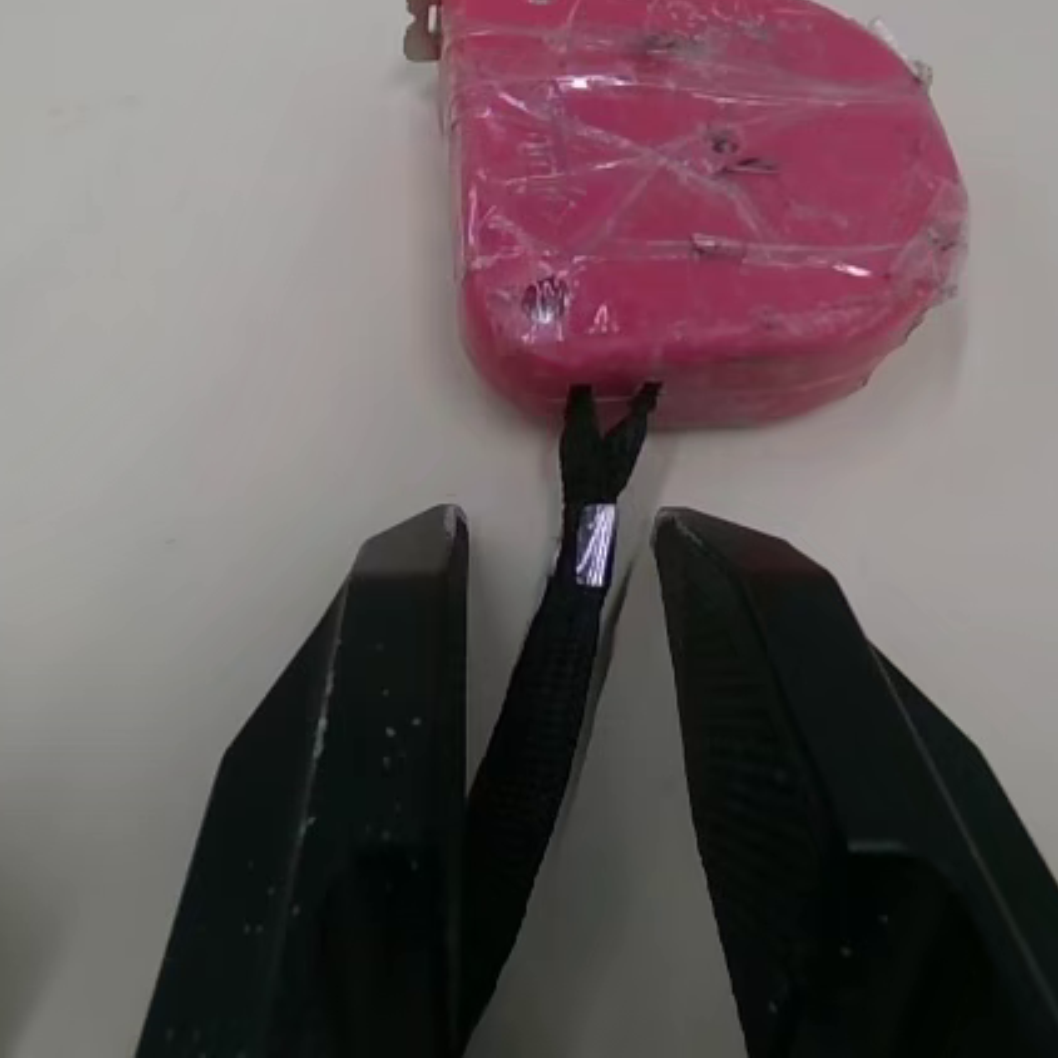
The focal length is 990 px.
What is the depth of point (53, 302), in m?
0.117
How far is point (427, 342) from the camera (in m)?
0.116
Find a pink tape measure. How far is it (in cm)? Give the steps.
Pixel: (688, 181)
Edge pixels: (452, 201), (966, 201)
Size in the image = 966 - 452 = 514 px
Physical size ≈ 5.7 cm
Distance from the camera = focal length · physical size / size in the image = 990 · 5.7 / 514 = 11.0 cm
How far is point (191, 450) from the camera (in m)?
0.108
